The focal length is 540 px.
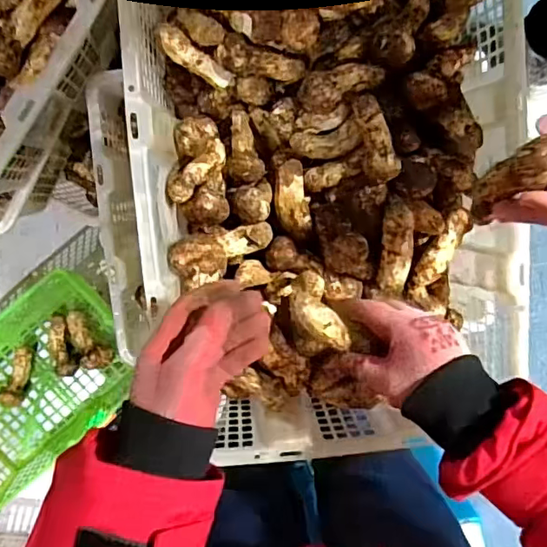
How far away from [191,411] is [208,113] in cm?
32.7

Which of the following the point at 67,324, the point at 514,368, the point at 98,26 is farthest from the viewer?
the point at 67,324

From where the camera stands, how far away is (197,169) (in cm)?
51.6

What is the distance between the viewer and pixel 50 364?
0.88 m

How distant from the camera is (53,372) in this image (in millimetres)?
862

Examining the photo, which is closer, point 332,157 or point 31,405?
point 332,157

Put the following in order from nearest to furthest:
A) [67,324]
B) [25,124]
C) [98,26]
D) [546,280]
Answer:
[25,124], [98,26], [67,324], [546,280]

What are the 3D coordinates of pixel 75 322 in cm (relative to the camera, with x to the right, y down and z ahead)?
(-31.3, 7.7, 84.7)

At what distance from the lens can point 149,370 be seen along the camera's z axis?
36.6cm

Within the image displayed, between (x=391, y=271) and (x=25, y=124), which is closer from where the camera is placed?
(x=25, y=124)

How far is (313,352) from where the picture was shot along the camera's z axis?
1.801 feet

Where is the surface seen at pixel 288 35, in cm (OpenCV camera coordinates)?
(1.4, -22.7, 51.2)

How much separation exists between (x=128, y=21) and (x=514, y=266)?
0.41 meters

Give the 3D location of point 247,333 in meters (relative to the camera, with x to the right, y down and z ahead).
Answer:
(-0.020, 0.047, 0.416)

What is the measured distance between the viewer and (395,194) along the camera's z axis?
537mm

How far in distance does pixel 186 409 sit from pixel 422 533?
42.8 centimetres

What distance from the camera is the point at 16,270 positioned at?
37.87 inches

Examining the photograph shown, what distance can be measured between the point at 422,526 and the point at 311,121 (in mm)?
484

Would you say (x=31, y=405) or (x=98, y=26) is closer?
(x=98, y=26)

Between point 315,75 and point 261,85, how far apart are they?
0.06 meters

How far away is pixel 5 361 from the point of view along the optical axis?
2.900 feet

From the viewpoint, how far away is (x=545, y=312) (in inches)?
47.94
